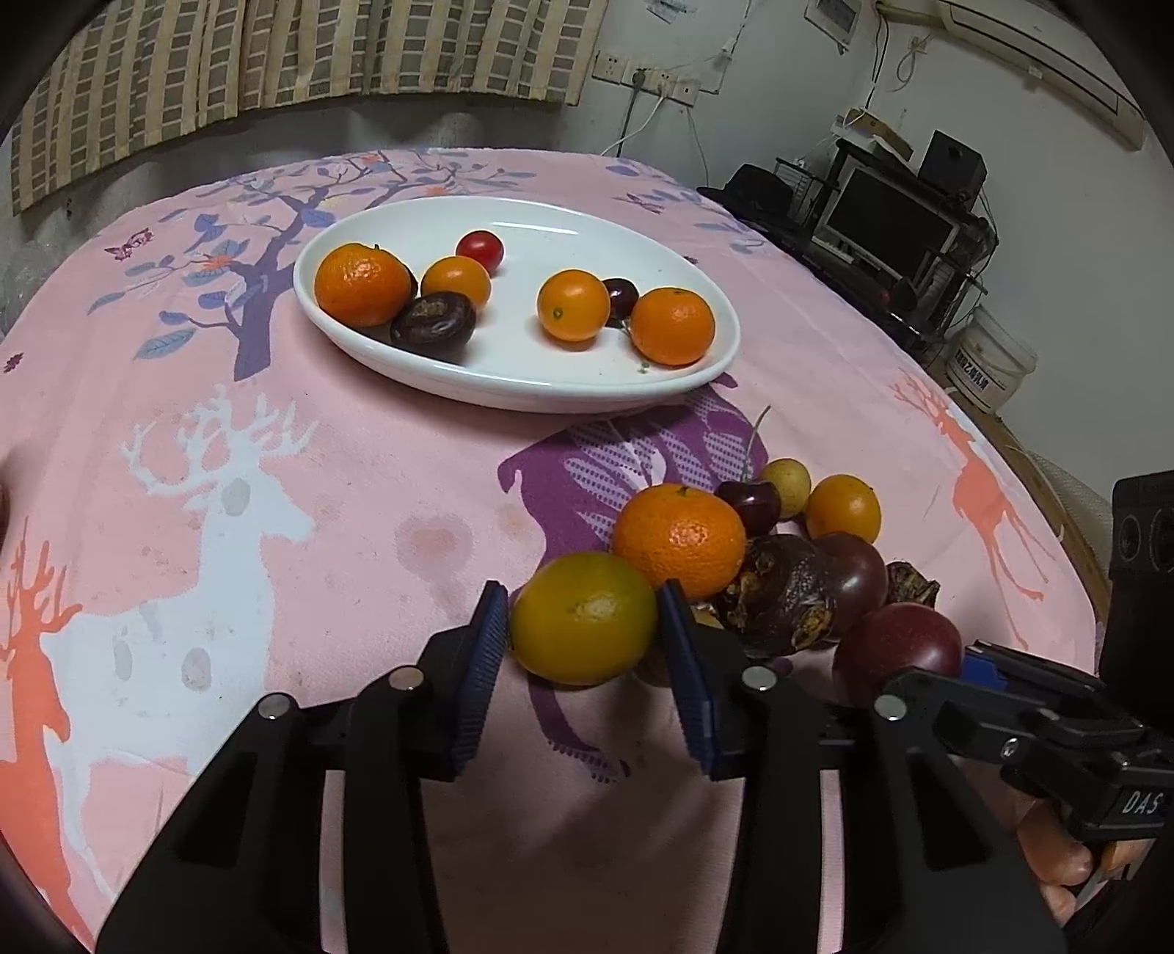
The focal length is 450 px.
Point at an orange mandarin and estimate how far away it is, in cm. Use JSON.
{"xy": [679, 540], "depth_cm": 13.0}
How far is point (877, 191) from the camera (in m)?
1.005
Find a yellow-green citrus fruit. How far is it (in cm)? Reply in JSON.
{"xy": [584, 618], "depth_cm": 10.9}
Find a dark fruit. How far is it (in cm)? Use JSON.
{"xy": [434, 321], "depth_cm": 17.3}
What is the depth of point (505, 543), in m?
0.152
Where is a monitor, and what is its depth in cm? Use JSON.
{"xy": [892, 220], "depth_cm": 100.2}
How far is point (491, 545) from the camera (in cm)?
15.0
